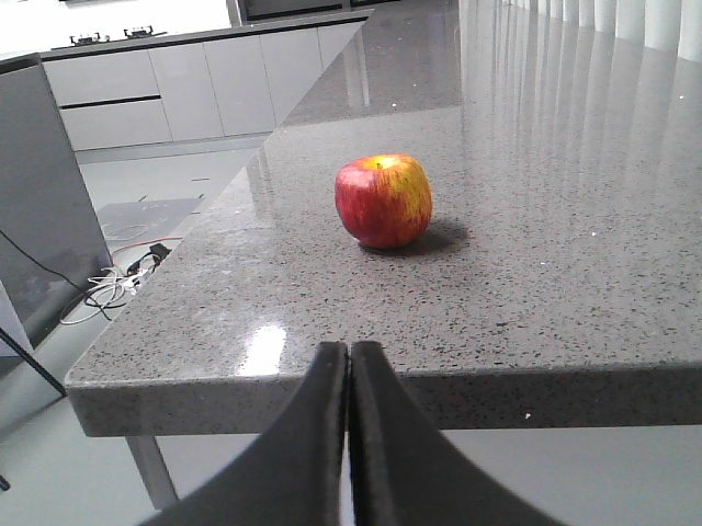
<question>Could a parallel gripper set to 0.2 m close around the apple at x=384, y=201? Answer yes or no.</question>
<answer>yes</answer>
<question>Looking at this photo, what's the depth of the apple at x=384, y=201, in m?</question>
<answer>0.368 m</answer>
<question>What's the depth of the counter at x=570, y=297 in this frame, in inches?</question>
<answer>12.4 in</answer>
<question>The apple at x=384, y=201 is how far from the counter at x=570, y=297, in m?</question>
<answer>0.132 m</answer>
